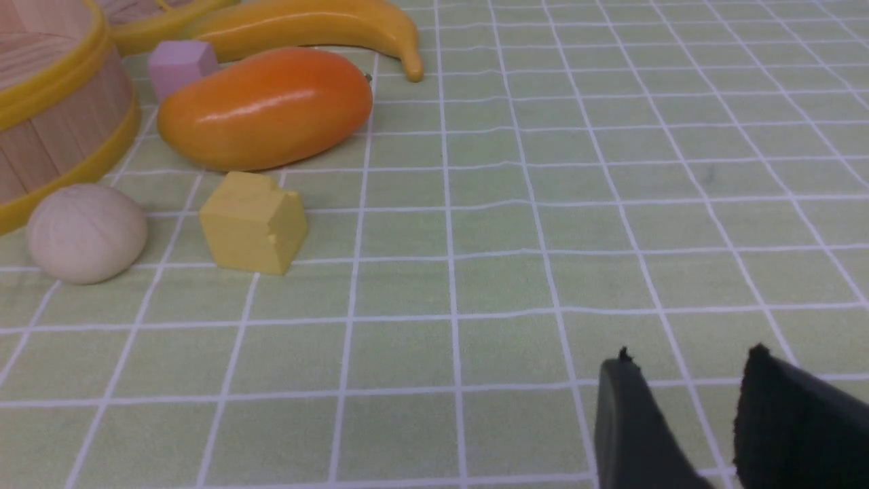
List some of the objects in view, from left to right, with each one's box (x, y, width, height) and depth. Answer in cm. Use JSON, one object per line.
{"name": "wooden bowl", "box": [0, 0, 141, 234], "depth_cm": 33.6}
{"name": "white round object", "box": [26, 184, 122, 101], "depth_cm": 28.8}
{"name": "pink block", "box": [148, 40, 72, 62], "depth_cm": 38.9}
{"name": "orange mango", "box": [157, 48, 216, 124], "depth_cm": 34.2}
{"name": "yellow banana", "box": [182, 0, 242, 82], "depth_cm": 45.5}
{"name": "yellow block", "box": [199, 172, 109, 103], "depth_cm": 28.4}

